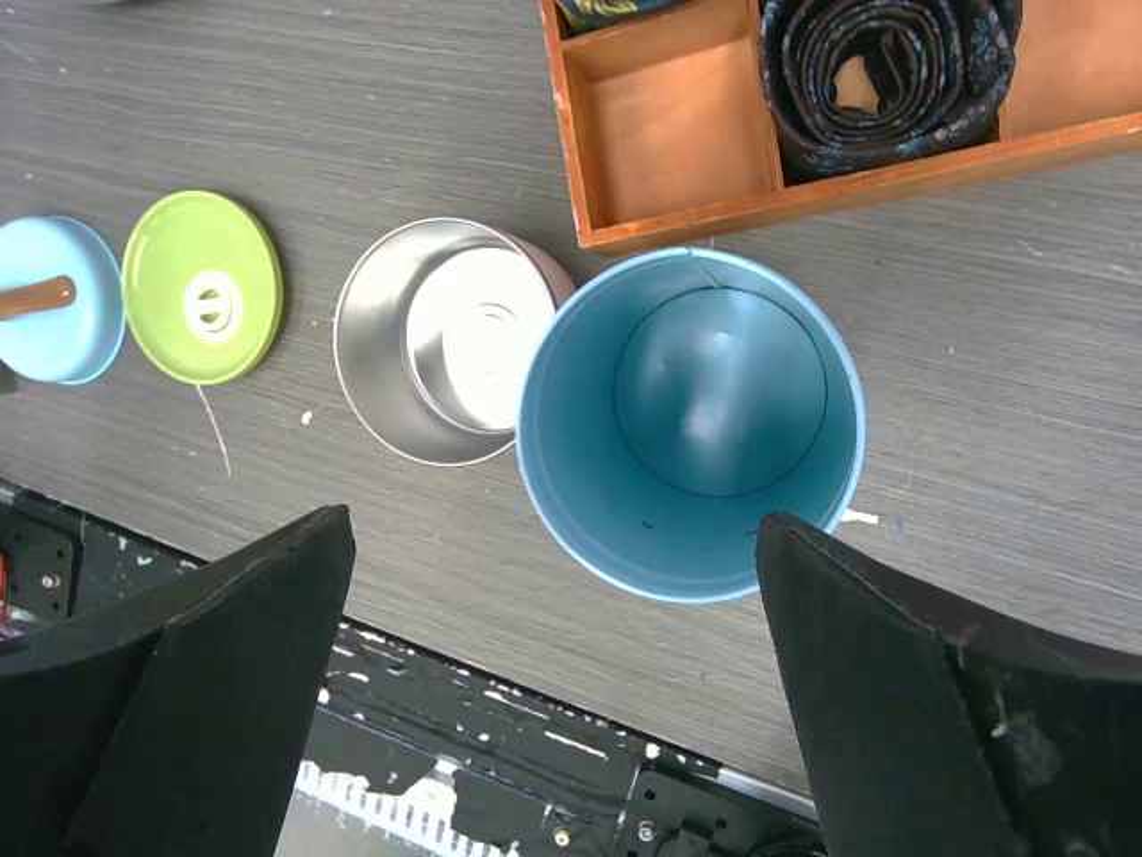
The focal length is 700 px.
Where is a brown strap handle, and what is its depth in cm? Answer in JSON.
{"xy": [54, 293], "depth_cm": 43.4}
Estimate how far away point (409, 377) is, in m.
0.394
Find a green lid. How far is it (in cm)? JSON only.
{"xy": [200, 259], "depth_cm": 41.9}
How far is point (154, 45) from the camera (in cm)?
42.2
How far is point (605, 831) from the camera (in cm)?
40.2
